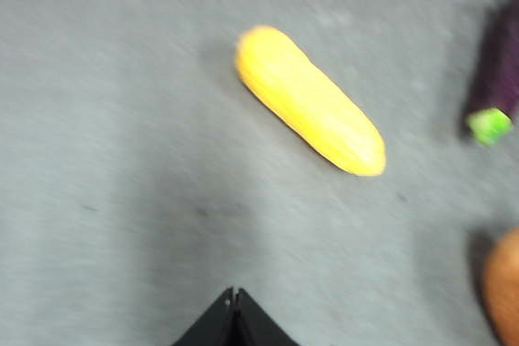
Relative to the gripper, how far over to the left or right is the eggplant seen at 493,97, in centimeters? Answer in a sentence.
Relative to the jaws, the side-to-side position of the eggplant seen at 493,97 is 19.6 cm right.
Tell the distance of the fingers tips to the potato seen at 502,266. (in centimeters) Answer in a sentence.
Measured at the fingertips, my distance to the potato seen at 502,266 is 21.7 cm.
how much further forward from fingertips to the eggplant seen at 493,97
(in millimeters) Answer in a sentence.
For the fingertips to be even with the eggplant seen at 493,97, the arm must advance 211 mm.
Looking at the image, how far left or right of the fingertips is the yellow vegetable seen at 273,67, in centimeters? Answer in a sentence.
The arm's lateral step to align the jaws with the yellow vegetable seen at 273,67 is 2.7 cm right.
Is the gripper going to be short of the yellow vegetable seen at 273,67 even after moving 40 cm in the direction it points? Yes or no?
No
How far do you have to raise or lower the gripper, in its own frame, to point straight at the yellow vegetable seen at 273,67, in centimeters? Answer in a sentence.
The TCP, moving up or down in gripper coordinates to center on the yellow vegetable seen at 273,67, needs to go 6.9 cm up.
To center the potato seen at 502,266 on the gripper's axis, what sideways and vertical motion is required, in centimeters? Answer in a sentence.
The alignment correction needed for the potato seen at 502,266 in the gripper's frame is 17.1 cm right and 5.0 cm down.
